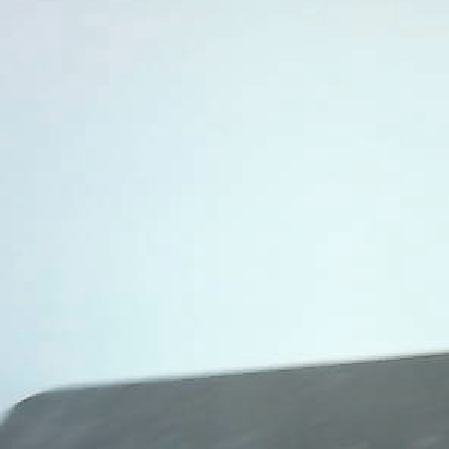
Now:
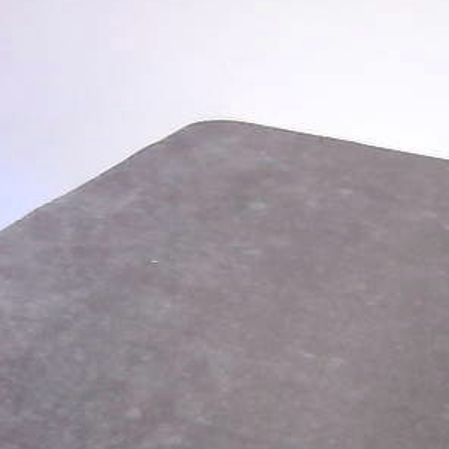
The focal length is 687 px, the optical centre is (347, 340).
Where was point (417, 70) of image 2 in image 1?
[205, 308]
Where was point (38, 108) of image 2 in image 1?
out of view
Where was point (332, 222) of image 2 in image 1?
out of view
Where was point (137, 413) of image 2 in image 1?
out of view
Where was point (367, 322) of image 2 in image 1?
out of view
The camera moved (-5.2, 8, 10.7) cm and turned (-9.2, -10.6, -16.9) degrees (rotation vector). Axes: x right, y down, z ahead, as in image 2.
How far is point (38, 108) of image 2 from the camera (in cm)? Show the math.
Match in image 1: out of view, so can't triangulate
Depth by eye ≈ 79.2 cm
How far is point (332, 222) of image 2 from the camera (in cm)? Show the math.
Match in image 1: out of view, so can't triangulate
Depth by eye ≈ 55.0 cm
